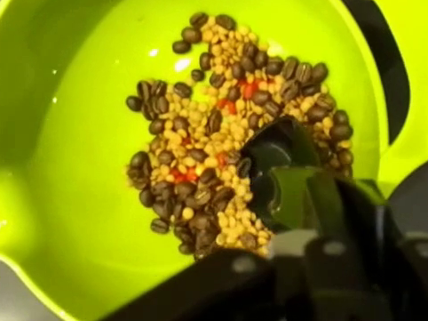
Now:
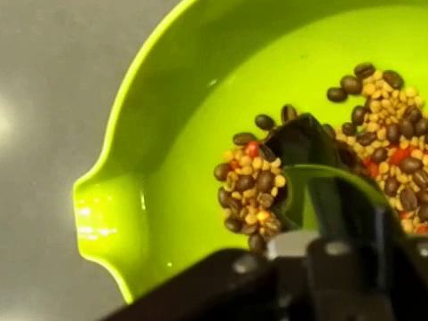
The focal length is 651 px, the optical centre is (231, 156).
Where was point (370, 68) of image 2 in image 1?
[204, 17]
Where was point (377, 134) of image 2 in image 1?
[225, 75]
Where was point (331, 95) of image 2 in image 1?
[176, 48]
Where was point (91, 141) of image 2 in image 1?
out of view
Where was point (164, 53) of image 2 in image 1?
[2, 49]
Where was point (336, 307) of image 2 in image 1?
on the gripper
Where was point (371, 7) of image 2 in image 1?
out of view
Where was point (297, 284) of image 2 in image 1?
on the gripper
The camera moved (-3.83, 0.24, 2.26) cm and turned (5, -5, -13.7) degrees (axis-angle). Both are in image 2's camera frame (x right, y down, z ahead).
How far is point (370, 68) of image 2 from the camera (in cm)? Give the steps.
Same point in image 1: (204, 17)
Lens distortion: small
Without the rotation = (204, 17) rotated by (-5, 5, 13.7) degrees = (287, 79)
Shift in x = 287 - 370 = -83 px
Pixels from centre = 287 - 231 = 56 px
Depth = (focal length * move right - pixels from centre * move ahead) / shift = (651 * (-3.83) - 56 * 2.26) / (-83) = (-2493.33 - 126.56) / (-83) = -2619.89 / (-83) = 31.6 cm
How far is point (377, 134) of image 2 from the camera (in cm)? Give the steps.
Same point in image 1: (225, 75)
Lens distortion: small
Without the rotation = (225, 75) rotated by (-5, 5, 13.7) degrees = (294, 139)
Shift in x = 294 - 377 = -83 px
Pixels from centre = 294 - 231 = 63 px
Depth = (focal length * move right - pixels from centre * move ahead) / shift = (651 * (-3.83) - 63 * 2.26) / (-83) = (-2493.33 - 142.38) / (-83) = -2635.71 / (-83) = 31.8 cm
